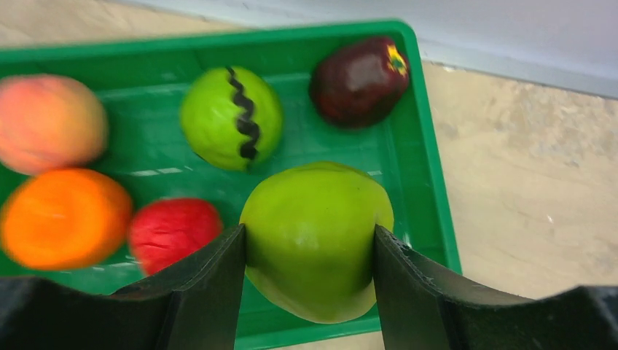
Operator: Horizontally speaking, is the green tray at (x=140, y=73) right of the tool tip? Reply YES or NO.
Robot: NO
Operator: Given the gripper's current pointing direction, how far ahead of the fingertips is the green tray?
Robot: ~6.8 inches
